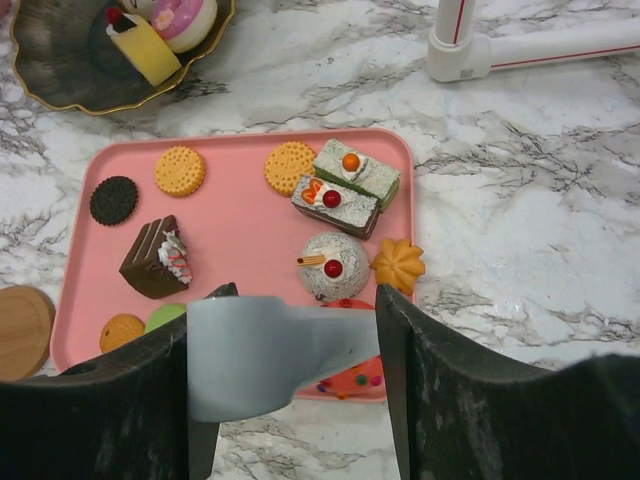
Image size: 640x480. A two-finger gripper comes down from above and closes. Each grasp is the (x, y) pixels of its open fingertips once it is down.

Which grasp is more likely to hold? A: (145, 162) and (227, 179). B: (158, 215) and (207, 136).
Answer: A

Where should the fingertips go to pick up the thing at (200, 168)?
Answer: [[154, 164], [215, 182]]

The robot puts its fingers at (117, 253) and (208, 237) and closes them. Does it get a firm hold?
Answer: Yes

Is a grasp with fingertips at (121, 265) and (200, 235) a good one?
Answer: Yes

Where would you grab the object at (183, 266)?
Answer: [[119, 278], [207, 244]]

